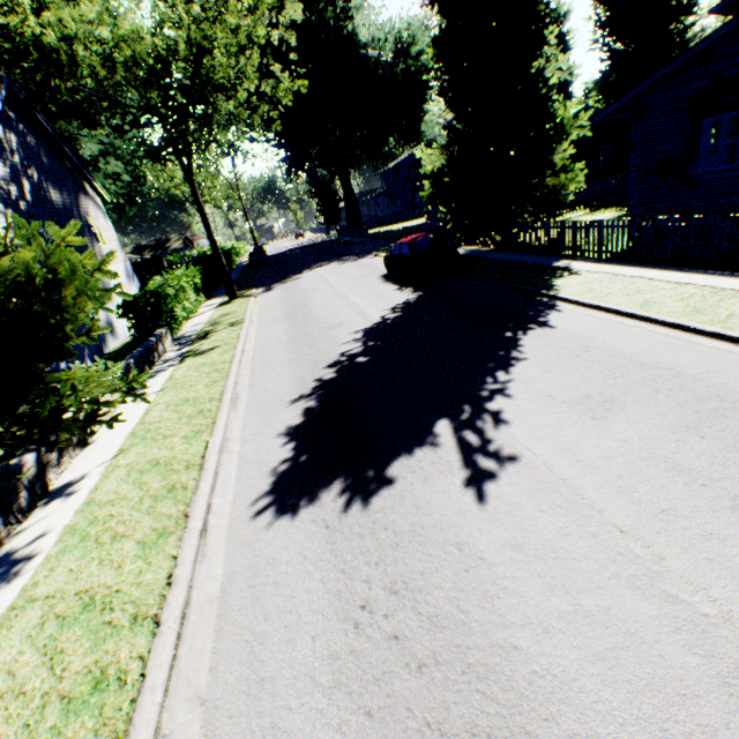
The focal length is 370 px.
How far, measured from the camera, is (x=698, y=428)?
4.56 metres

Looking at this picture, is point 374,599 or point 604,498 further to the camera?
point 604,498

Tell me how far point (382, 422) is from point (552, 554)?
3284mm

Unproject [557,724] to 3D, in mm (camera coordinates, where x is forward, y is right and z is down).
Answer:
(2445, 1242, 2350)

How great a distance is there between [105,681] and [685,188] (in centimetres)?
1874

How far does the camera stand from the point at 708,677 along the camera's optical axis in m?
2.49

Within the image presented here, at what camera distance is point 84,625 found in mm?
3822

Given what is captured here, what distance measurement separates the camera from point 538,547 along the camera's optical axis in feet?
11.8

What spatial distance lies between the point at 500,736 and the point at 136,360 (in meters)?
12.2

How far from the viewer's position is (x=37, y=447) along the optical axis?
6535 millimetres

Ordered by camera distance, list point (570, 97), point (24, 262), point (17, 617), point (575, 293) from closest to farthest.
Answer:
1. point (17, 617)
2. point (24, 262)
3. point (575, 293)
4. point (570, 97)

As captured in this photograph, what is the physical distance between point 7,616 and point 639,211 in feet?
64.8

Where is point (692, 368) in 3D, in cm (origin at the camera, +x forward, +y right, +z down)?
(574, 502, -1)

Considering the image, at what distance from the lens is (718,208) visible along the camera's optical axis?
40.8 feet

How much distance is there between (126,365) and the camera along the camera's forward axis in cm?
1052

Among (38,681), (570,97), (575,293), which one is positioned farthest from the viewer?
(570,97)

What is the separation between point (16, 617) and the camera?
411 cm

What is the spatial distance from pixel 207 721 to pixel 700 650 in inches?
147

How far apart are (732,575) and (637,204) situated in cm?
1552

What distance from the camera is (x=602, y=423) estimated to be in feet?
16.5

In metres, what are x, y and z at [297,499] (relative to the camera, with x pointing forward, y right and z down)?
(5.02, -0.98, 1.76)

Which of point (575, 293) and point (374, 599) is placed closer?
point (374, 599)

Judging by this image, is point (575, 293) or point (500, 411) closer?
point (500, 411)
